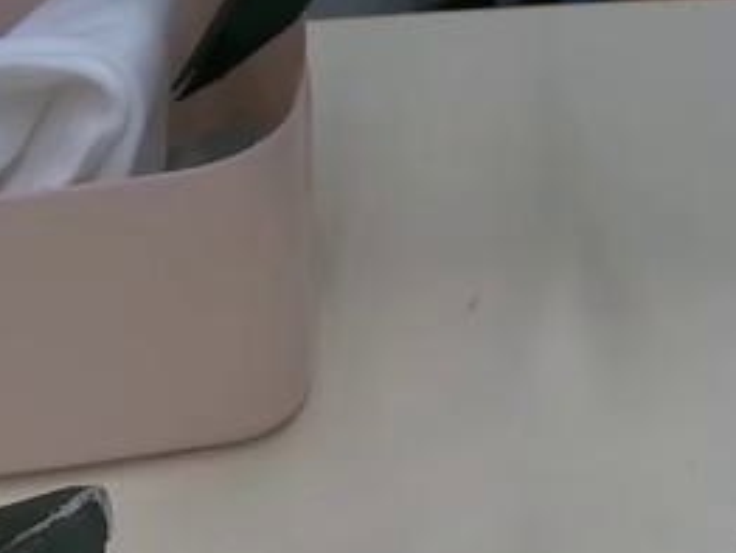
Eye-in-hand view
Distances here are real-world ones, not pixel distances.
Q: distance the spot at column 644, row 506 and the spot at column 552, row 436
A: My estimate is 3.6 cm.
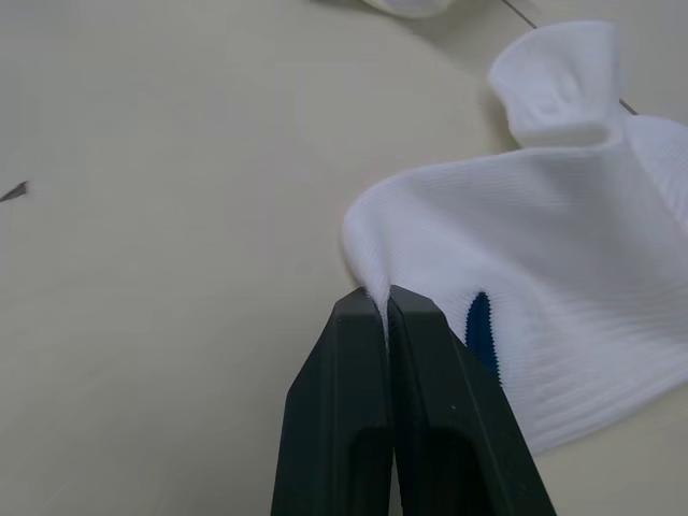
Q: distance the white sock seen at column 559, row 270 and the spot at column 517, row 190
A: My estimate is 2.4 cm.
